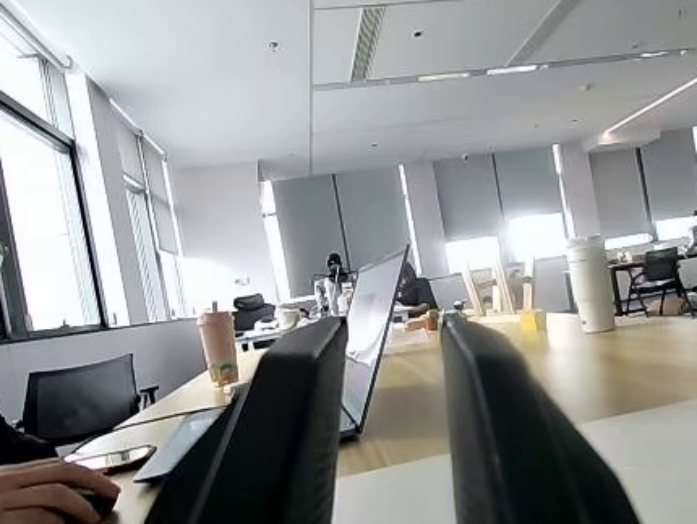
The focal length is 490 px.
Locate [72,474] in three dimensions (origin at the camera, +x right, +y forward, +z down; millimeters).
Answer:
(-239, 434, 184)

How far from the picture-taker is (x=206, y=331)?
1108 millimetres

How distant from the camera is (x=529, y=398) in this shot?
0.07m

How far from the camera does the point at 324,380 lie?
77 millimetres

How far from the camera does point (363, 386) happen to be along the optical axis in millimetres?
593

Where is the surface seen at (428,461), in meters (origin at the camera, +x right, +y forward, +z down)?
(0.065, 0.386, 0.161)

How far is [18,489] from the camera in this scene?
1.335ft

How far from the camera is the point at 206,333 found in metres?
1.11

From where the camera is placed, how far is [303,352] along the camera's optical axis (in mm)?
75

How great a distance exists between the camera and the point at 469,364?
0.07m

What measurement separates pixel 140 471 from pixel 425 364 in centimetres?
55.9

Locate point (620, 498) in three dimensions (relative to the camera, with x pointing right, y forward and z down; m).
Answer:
(0.032, 0.055, 0.028)

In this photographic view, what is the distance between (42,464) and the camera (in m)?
0.43
